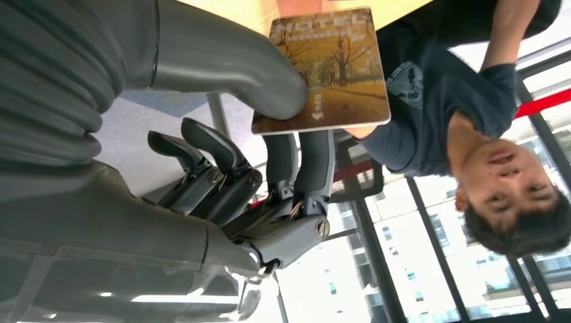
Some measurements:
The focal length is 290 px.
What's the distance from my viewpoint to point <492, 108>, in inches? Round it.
23 in
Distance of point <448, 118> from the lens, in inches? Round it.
23 in
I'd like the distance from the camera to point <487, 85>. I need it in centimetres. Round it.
59 cm
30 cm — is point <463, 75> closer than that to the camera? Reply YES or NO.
NO
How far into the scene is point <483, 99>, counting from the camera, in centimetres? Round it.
58 cm
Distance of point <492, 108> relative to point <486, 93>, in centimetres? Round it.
3 cm
